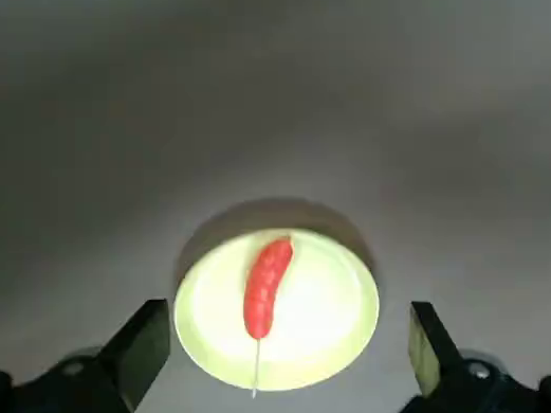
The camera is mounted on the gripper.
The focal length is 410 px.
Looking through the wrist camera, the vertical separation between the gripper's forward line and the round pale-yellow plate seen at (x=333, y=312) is 11.9 centimetres down.
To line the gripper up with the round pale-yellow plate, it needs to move 2.4 centimetres right.
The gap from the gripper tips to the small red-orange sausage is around 22.4 centimetres.
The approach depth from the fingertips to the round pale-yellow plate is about 24.0 centimetres.
